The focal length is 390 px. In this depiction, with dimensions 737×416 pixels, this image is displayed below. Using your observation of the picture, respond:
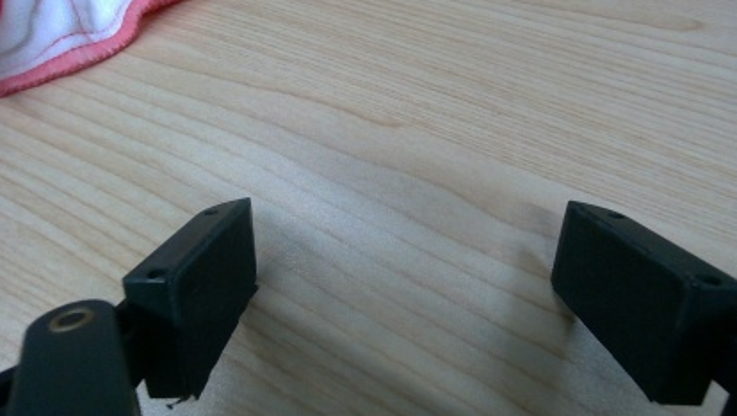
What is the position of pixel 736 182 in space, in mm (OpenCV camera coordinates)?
(110, -8, 116)

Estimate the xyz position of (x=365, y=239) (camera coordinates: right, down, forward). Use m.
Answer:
(-0.001, 0.009, 0.107)

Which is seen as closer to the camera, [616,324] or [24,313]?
[616,324]

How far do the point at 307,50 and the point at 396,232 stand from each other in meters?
0.079

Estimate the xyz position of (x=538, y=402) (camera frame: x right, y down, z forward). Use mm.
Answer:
(39, 45, 89)

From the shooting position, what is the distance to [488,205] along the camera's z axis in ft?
0.369

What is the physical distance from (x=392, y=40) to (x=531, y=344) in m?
0.113

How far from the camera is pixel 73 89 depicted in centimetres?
13.3

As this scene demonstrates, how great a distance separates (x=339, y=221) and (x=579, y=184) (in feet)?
0.238

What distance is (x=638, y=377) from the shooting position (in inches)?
2.68

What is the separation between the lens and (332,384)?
3.55 inches

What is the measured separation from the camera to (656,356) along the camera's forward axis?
65 millimetres

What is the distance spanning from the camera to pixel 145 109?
0.129 meters

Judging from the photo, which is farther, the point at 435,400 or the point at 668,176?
the point at 668,176

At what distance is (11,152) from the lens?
121 mm

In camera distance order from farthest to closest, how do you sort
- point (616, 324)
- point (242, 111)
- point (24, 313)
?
point (242, 111)
point (24, 313)
point (616, 324)

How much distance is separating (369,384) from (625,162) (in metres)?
0.101

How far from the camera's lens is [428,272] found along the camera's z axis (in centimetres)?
10.3

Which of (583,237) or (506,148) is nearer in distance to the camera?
(583,237)

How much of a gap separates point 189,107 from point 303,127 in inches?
1.57

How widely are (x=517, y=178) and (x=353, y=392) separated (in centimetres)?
7.6

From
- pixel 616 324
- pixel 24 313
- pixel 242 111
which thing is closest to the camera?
pixel 616 324

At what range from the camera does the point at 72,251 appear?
0.105m
